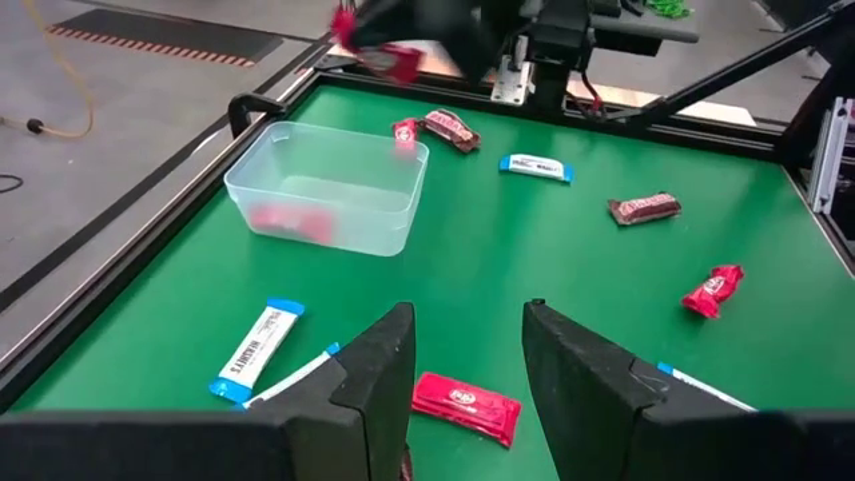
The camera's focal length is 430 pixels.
Right now, the dark brown candy bar at (x=636, y=211) is 446 millimeters from the gripper tips.
